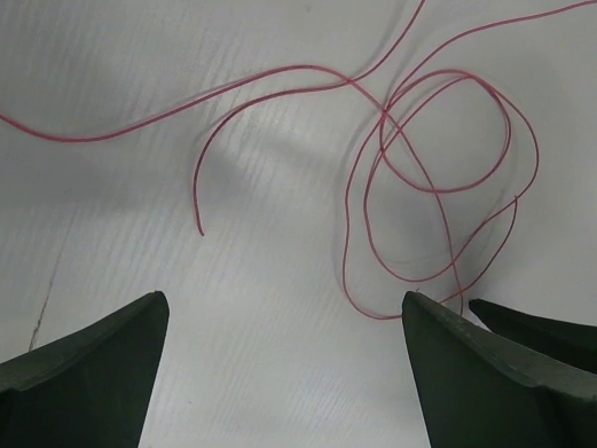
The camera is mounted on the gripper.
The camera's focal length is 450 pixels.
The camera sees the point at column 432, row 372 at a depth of 11.8 centimetres.
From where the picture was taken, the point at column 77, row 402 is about 8.4 centimetres away.
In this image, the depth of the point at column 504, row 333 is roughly 27.1 centimetres.
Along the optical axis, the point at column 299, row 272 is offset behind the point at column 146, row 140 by 5.4 centimetres.
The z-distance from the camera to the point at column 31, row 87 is 15.6 centimetres.
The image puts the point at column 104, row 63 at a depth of 16.3 centimetres.
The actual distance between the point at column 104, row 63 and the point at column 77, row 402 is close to 12.5 centimetres.
